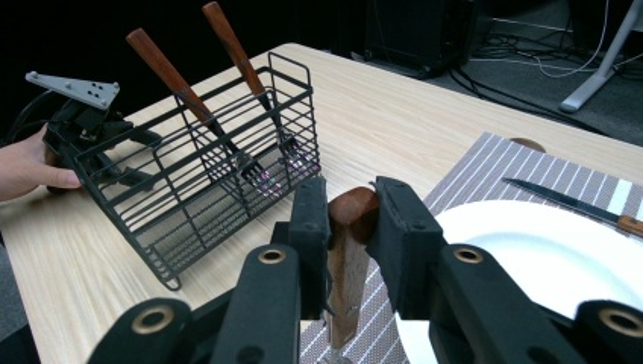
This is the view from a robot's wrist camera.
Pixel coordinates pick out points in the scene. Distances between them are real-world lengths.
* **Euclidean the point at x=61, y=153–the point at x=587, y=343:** 47.3 centimetres
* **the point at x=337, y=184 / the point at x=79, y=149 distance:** 29.9 centimetres
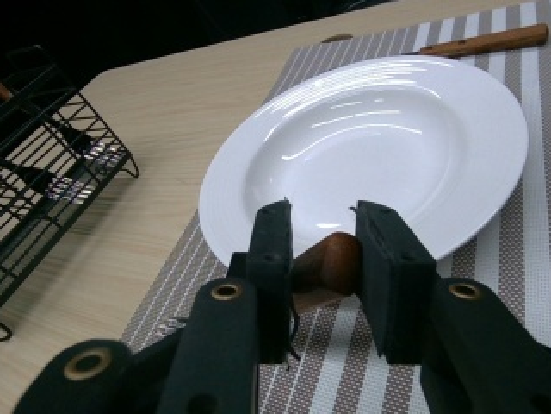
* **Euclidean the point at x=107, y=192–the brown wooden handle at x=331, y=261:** 37.9 centimetres
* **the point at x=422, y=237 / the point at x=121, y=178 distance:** 34.7 centimetres
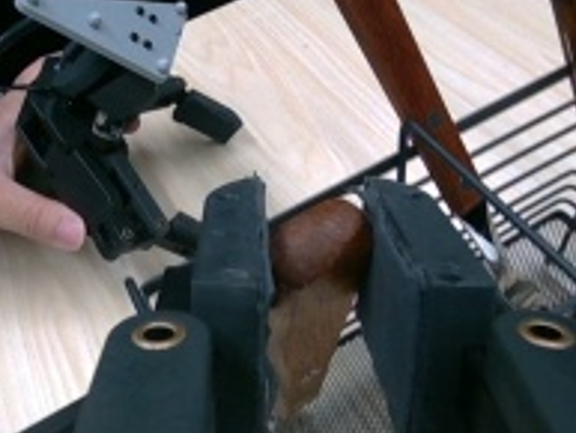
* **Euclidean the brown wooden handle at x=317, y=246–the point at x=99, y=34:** 21.4 centimetres
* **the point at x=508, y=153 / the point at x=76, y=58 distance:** 24.9 centimetres
